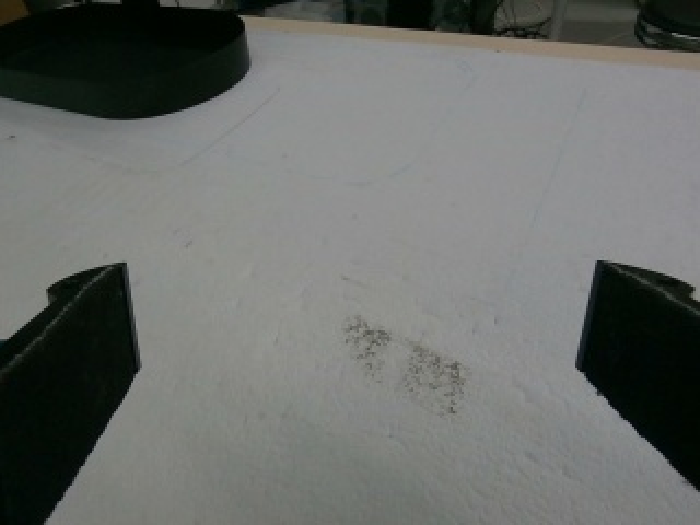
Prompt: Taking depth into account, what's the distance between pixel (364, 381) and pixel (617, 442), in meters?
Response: 0.082 m.

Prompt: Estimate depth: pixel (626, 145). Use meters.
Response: 0.272 m.

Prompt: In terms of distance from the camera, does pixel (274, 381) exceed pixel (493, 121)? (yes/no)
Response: No.

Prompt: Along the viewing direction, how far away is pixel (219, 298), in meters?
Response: 0.208 m.

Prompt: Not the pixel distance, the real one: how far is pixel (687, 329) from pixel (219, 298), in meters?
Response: 0.172 m.

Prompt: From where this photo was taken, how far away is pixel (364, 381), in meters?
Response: 0.175 m.

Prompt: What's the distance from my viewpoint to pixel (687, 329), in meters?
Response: 0.074 m.

